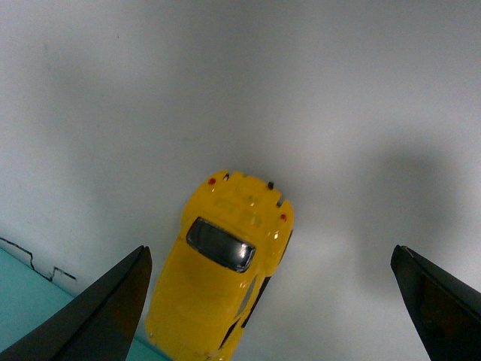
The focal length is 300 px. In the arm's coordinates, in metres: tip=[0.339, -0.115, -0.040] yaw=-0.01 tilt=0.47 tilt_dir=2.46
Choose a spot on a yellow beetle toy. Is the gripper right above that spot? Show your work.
Yellow beetle toy: pixel (222, 279)
Going straight down, the gripper lands at: (269, 244)
Error right in the picture ≈ -0.014 m
Error up in the picture ≈ -0.013 m
Picture right, in the arm's axes = (cos(yaw), sin(yaw)) = (cos(-0.01), sin(-0.01)) = (1.000, -0.010)
Picture up, in the arm's axes = (-sin(yaw), cos(yaw)) = (0.010, 1.000)
Move = error right × picture right + error up × picture up = -0.014 × (1.000, -0.010) + (-0.013) × (0.010, 1.000) = (-0.014, -0.013) m
New position = tip + move = (0.339, -0.115) + (-0.014, -0.013) = (0.325, -0.128) m
Length of the move = √((-0.014)² + (-0.013)²) = 0.019 m
Lined up (within 0.02 m)? 0.019 < 0.02, so yes
